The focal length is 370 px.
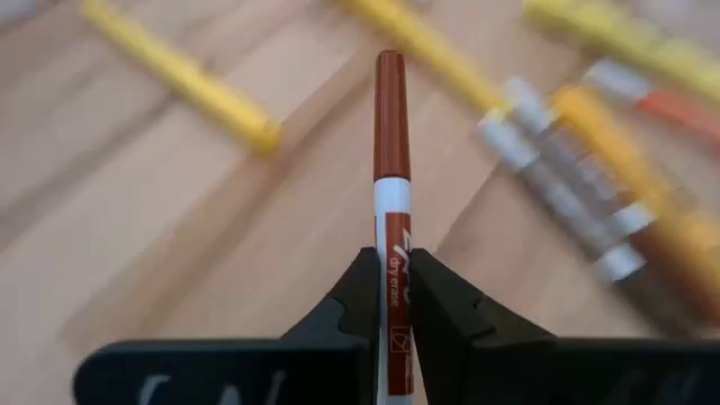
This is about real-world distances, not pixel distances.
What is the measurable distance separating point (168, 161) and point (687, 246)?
225mm

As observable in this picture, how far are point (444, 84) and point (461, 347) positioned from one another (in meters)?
0.158

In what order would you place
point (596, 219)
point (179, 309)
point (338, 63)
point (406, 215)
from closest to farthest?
point (406, 215)
point (179, 309)
point (596, 219)
point (338, 63)

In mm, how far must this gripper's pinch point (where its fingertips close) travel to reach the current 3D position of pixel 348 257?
46

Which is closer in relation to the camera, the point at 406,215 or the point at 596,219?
the point at 406,215

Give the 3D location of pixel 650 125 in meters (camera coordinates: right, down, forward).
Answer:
(0.153, -0.043, 0.192)

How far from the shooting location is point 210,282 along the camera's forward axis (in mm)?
144

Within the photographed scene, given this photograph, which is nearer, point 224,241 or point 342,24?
point 224,241

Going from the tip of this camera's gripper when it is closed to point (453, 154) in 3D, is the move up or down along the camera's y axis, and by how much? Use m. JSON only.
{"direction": "up", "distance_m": 0.044}

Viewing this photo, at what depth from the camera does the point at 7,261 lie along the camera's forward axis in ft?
0.463

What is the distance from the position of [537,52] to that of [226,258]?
197 millimetres

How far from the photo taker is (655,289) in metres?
0.151

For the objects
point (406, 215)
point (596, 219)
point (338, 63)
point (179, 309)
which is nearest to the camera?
point (406, 215)

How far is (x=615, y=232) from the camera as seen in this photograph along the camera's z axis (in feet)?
0.518

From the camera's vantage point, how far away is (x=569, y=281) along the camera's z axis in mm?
156

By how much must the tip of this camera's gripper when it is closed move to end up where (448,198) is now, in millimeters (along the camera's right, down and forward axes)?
(29, -22, 57)

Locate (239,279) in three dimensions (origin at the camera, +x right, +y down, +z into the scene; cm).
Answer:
(-5.0, 3.0, 14.6)

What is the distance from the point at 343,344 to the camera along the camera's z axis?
0.117 feet

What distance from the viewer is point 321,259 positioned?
0.497 feet

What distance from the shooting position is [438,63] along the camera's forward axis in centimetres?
19.1

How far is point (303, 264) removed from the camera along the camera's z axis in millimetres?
150

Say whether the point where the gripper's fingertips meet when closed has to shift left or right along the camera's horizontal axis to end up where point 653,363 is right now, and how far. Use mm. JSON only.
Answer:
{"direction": "right", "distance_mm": 19}

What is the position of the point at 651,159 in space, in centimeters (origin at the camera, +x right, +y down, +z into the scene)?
(14.7, -2.4, 18.4)

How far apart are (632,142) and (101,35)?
279 mm

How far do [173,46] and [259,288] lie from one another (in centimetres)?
13.4

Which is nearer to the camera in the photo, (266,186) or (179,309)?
(179,309)

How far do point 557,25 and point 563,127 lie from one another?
0.081 m
